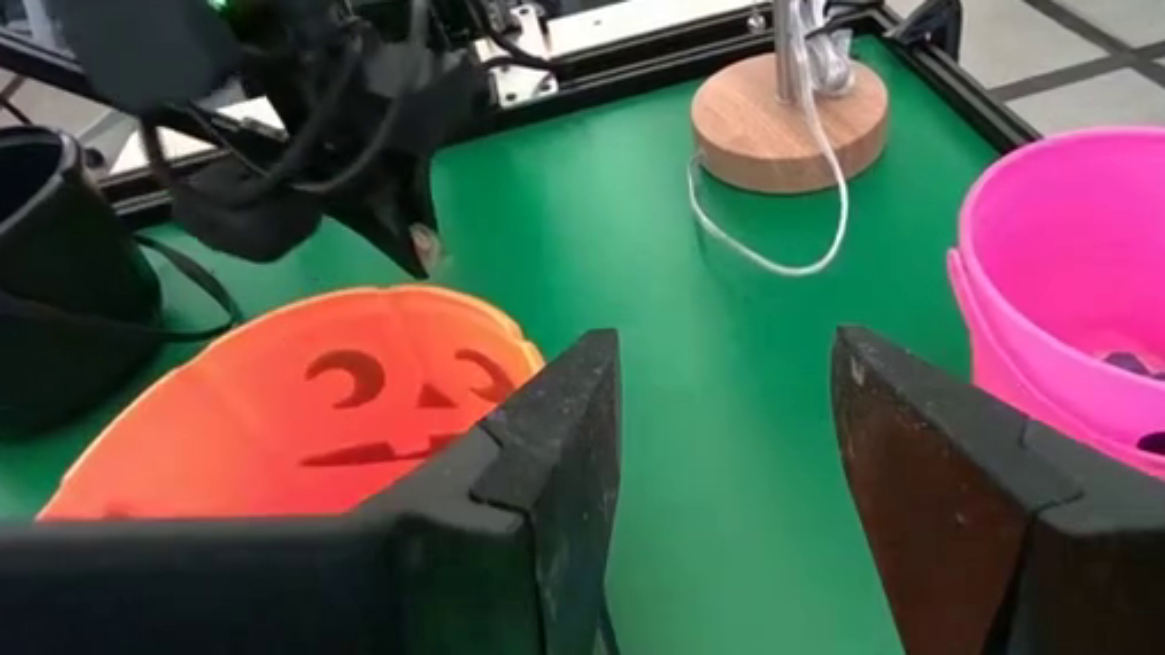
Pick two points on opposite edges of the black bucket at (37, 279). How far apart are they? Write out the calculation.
Actual span ≈ 18.9 cm
Opposite edges: (43, 129), (43, 430)
Span in pixels = 430 - 129 = 301 px
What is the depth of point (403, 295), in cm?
29.9
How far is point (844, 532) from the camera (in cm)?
33.2
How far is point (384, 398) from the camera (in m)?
0.33
